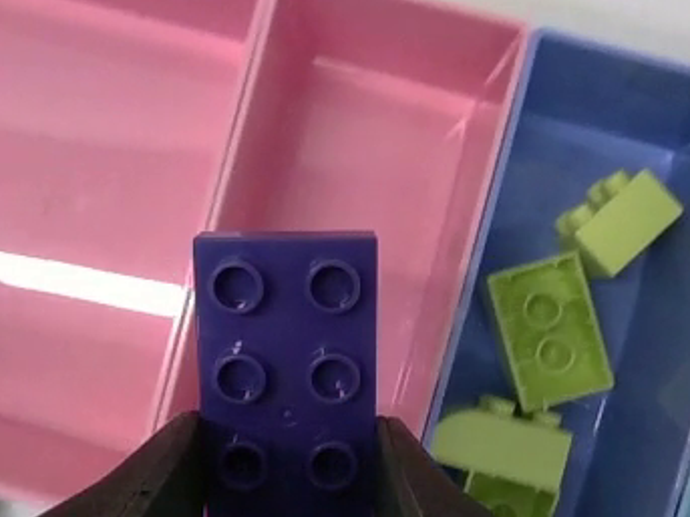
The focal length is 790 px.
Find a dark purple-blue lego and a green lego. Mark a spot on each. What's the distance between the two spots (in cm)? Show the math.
Dark purple-blue lego: pixel (286, 300), depth ≈ 13.5 cm
Green lego: pixel (626, 214), depth ≈ 25.4 cm
Difference in the image plane ≈ 11.0 cm
Depth difference = 25.4 − 13.5 = 11.9 cm
Total distance = √(difference in the image plane² + depth difference²) = √(11.0² + 11.9²) = 16.2 cm
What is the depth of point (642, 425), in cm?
25.2
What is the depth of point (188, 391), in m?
0.240
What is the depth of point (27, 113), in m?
0.292
